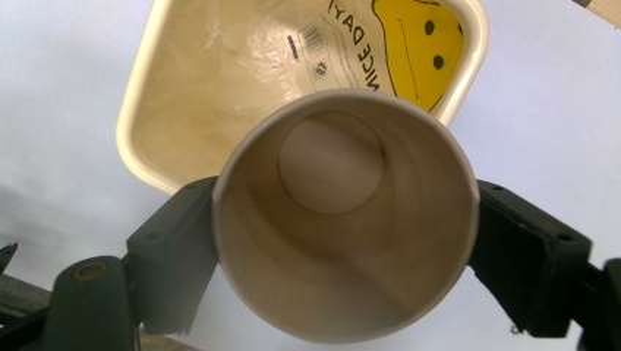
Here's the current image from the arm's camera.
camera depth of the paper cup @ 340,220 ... 17.6cm
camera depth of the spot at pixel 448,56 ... 16.7cm
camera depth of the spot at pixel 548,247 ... 6.6cm
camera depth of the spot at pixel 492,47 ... 29.1cm
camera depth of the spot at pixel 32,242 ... 33.8cm
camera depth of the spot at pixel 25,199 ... 32.6cm
